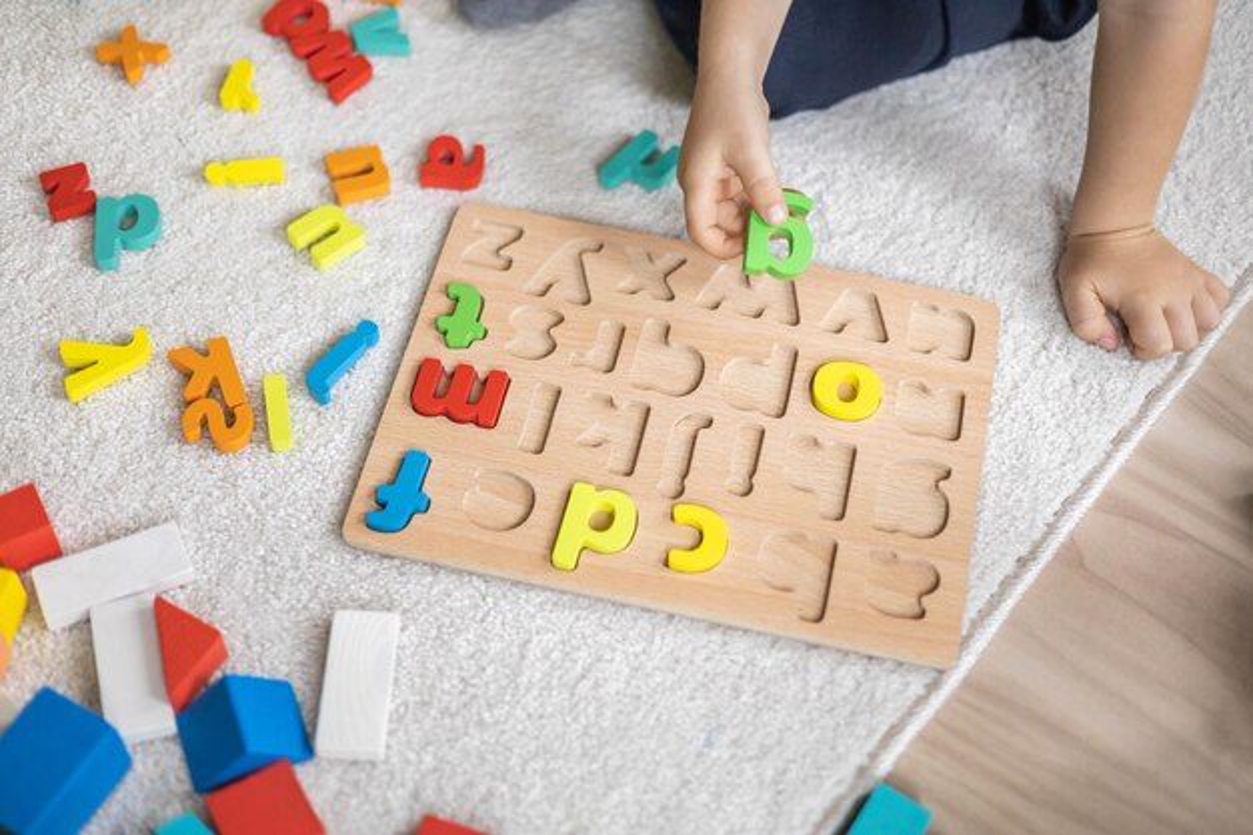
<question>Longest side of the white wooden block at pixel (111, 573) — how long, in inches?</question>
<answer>2.7 in</answer>
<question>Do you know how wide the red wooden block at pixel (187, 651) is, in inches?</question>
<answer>1.1 in</answer>
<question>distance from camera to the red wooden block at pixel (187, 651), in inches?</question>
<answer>35.3 in</answer>
